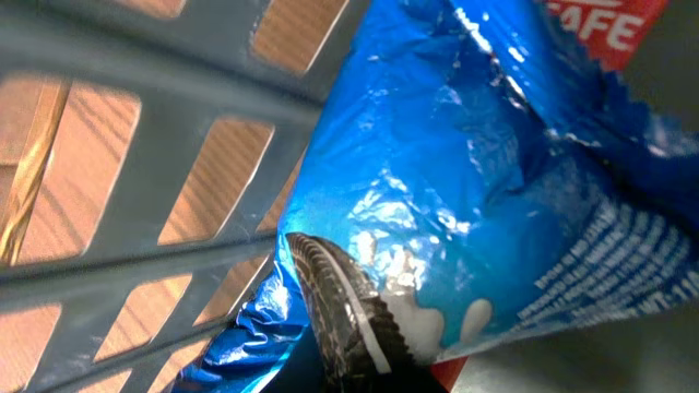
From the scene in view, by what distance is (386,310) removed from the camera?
0.070 m

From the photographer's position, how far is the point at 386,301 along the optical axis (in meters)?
0.070

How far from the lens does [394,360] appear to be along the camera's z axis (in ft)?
0.206

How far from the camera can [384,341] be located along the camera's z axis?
0.214ft

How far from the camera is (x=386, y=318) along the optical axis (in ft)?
0.228
